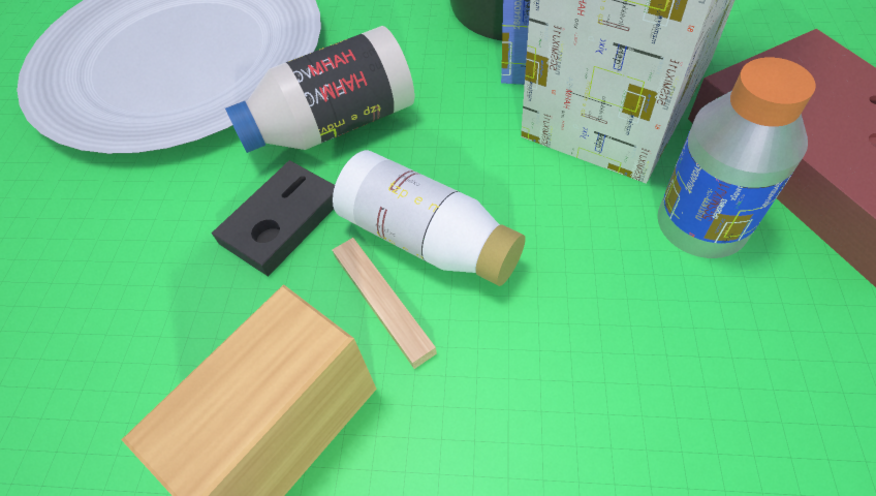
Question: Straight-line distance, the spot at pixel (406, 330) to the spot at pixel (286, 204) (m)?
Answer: ~0.112 m

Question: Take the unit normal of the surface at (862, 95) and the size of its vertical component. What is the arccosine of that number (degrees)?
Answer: ~0 deg

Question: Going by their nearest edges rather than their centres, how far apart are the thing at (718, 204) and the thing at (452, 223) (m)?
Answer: ~0.083 m

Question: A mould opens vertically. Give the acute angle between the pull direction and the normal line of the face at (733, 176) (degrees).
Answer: ~90 deg

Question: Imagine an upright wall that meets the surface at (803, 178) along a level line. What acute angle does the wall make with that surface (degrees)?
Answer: ~0 deg

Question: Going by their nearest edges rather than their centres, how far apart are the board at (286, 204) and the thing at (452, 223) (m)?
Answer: ~0.014 m

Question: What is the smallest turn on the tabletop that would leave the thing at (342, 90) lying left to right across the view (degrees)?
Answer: ~28 deg

